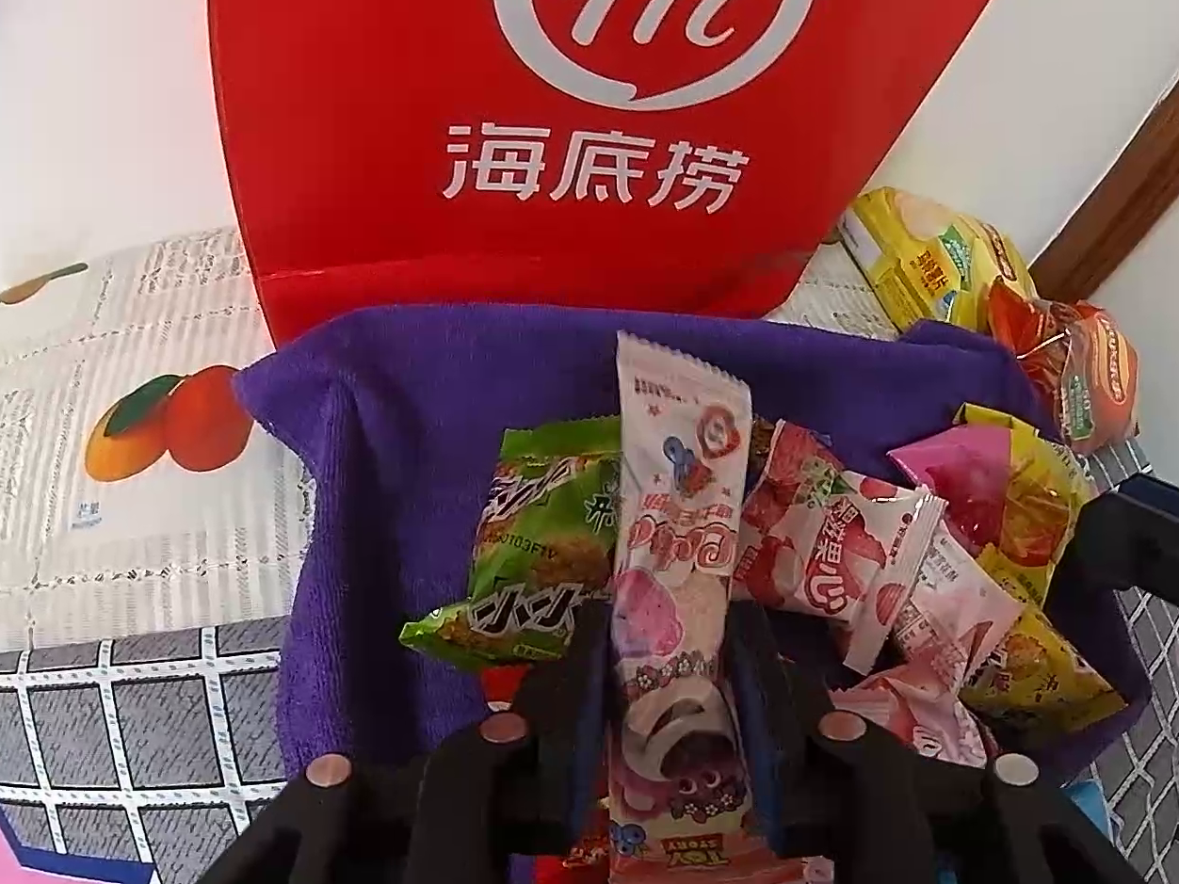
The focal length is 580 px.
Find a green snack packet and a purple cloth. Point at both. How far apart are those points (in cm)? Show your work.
Green snack packet: at (546, 532), depth ≈ 13.4 cm
Purple cloth: at (395, 405), depth ≈ 16.8 cm
Difference across the image ≈ 6.8 cm
Depth difference = 16.8 - 13.4 = 3.4 cm
Distance = √(difference across the image² + depth difference²) = √(6.8² + 3.4²) = 7.6 cm
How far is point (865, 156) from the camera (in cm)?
18.3
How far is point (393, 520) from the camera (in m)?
0.162
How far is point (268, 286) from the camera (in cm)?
15.1
